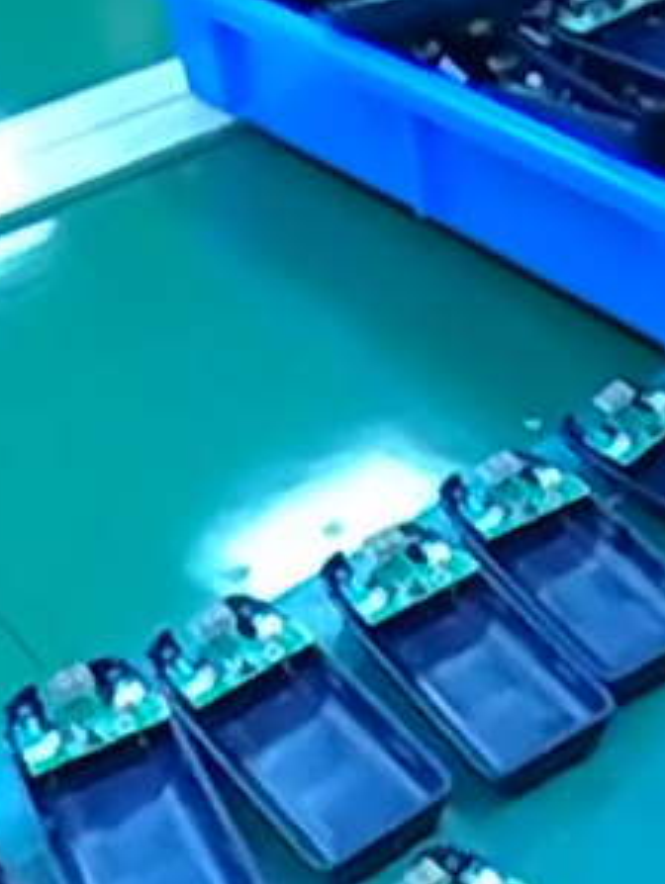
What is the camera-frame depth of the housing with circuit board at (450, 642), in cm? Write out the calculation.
Opposite edges: (360, 543), (576, 763)
True size parallel to the image plane ~ 9.2 cm
Size in pixels = sqrt((576 - 360)**2 + (763 - 543)**2) = 308 px
Focal length ~ 1730 px
Depth = focal length * true size / size in pixels = 1730 * 9.2 / 308 = 51.7 cm
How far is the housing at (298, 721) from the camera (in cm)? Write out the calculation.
Opposite edges: (190, 619), (405, 849)
True size parallel to the image plane ~ 8.9 cm
Size in pixels = sqrt((405 - 190)**2 + (849 - 619)**2) = 315 px
Depth = focal length * true size / size in pixels = 1730 * 8.9 / 315 = 48.9 cm
